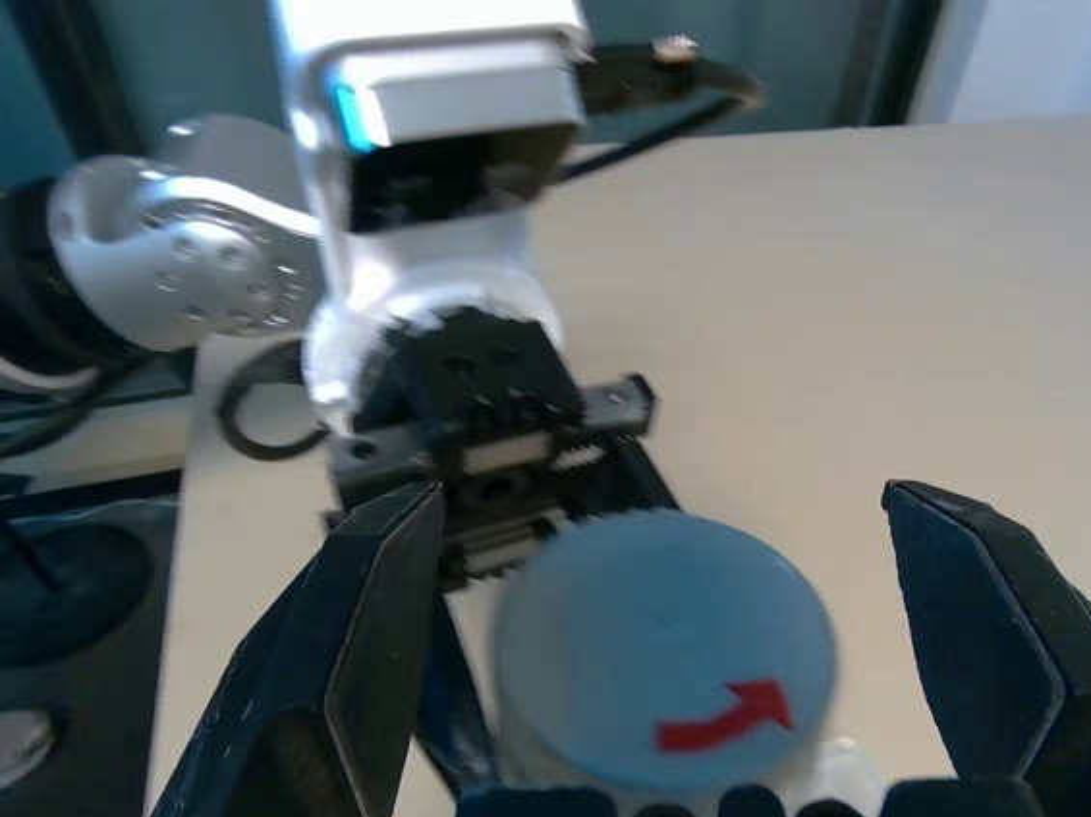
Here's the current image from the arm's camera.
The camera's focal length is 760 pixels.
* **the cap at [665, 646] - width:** 5 cm.
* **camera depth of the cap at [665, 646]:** 11 cm.
